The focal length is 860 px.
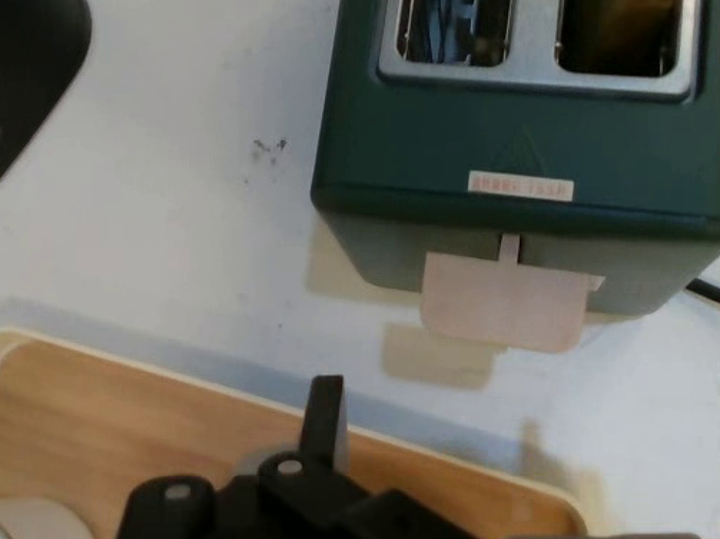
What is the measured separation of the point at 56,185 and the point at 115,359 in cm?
10.3

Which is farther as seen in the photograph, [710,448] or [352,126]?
[710,448]

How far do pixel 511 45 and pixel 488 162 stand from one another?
0.126ft

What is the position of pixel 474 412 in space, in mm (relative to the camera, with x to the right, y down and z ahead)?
(53, 66, 400)

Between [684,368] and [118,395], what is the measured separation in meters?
0.27

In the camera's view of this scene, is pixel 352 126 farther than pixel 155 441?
No

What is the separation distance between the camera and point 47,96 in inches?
17.95

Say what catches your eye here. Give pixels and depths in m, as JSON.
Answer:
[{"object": "green toaster", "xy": [531, 205], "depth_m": 0.252}]

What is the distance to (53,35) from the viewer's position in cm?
44.0

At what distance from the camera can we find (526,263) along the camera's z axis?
292 millimetres

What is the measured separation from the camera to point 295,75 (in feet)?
1.47

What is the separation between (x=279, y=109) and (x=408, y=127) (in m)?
0.20

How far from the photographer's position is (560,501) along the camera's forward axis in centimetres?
37.7

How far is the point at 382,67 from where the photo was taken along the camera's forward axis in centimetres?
26.9

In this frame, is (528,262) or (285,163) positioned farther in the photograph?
(285,163)

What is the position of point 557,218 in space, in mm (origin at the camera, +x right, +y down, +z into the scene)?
(58, -15, 252)

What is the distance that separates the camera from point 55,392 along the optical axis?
429 millimetres

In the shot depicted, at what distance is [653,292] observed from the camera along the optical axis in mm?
329
